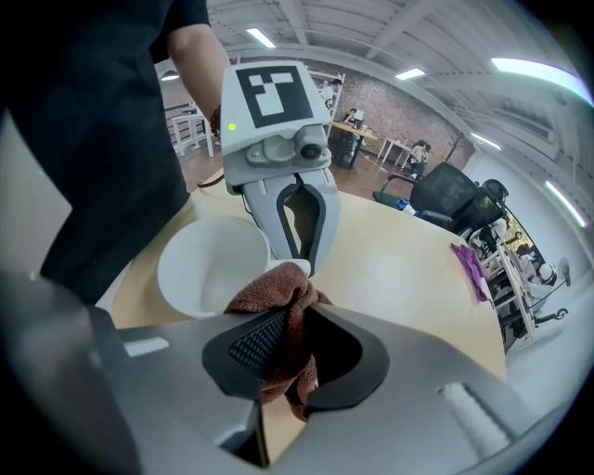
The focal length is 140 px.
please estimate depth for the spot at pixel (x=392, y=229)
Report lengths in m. 0.325 metres
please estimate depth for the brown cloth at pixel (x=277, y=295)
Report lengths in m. 0.094 metres
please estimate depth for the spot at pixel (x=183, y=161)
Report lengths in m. 1.853 metres
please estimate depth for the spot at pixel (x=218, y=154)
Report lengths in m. 2.116 metres
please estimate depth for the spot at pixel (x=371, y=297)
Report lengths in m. 0.201 metres
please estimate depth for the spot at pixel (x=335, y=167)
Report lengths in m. 2.668 metres
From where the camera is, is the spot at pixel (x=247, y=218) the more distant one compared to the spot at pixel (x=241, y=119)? yep
